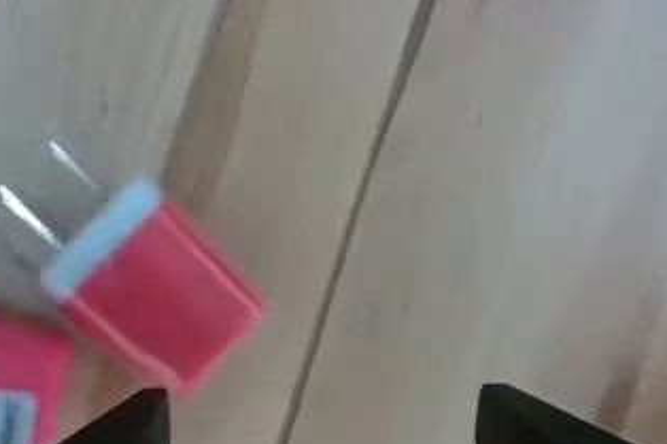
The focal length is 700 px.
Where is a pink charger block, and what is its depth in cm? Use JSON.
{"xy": [143, 287], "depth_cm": 13.4}
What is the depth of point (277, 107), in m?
0.165
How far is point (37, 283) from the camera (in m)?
0.160
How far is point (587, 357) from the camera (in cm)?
18.7
